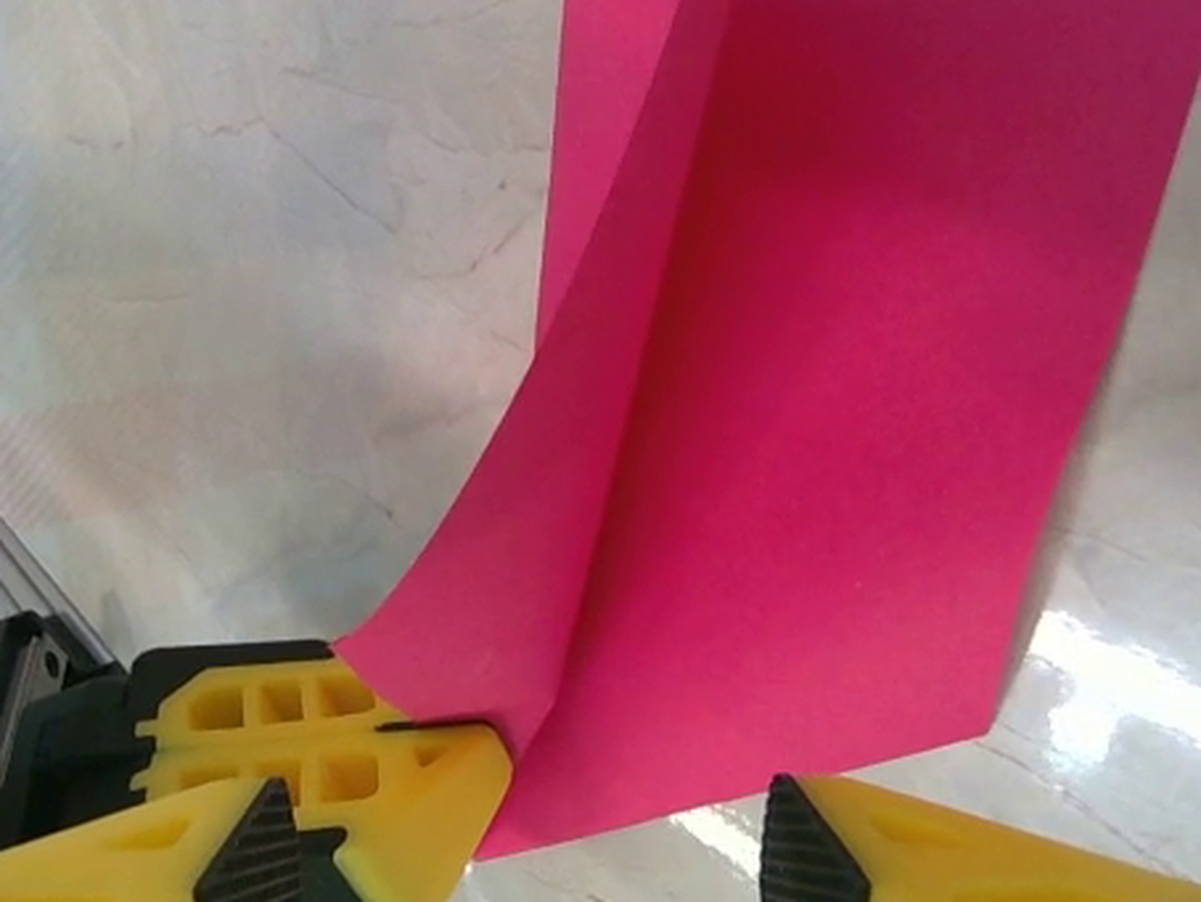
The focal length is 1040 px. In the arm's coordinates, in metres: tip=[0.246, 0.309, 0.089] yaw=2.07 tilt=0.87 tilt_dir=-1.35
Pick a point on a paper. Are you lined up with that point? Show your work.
Paper: at (908, 228)
Where the gripper would land if lowered vertically: (949, 596)
Offset right in the picture ≈ -0.009 m
Offset up in the picture ≈ 0.049 m
Picture right, in the arm's axes = (cos(yaw), sin(yaw)) = (cos(2.07), sin(2.07)) = (-0.479, 0.878)
Picture up, in the arm's axes = (-sin(yaw), cos(yaw)) = (-0.878, -0.479)
Move = offset right · picture right + offset up · picture up = -0.009 · (-0.479, 0.878) + 0.049 · (-0.878, -0.479) = (-0.039, -0.031) m
Goal = tip + move = (0.246, 0.309) + (-0.039, -0.031) = (0.207, 0.278) m
Length of the move = √((-0.039)² + (-0.031)²) = 0.050 m
Lined up (within 0.02 m)? 0.050 ≥ 0.02, so no
